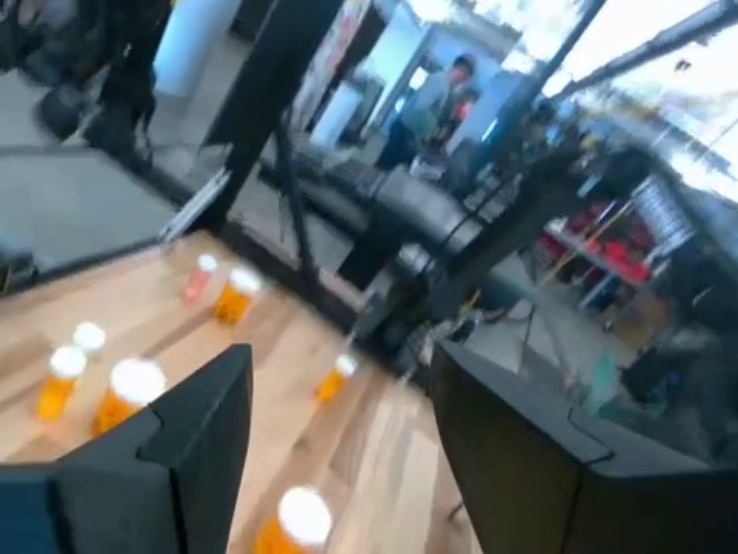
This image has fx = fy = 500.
If the camera image is displayed rotated a half-turn, which side, right or left, would the small orange bottle at column 66, row 362 be on relative to the white cap at column 302, row 508?
A: left
B: right
B
To make the small orange bottle at column 66, row 362's bounding box enclose the white cap at column 302, row 508 as well, do you extend it on the left or right side?
A: left
B: right
B
If the photo were a map with north at the top, would the white cap at column 302, row 508 be north of the small orange bottle at column 66, row 362?
A: yes
B: no
B
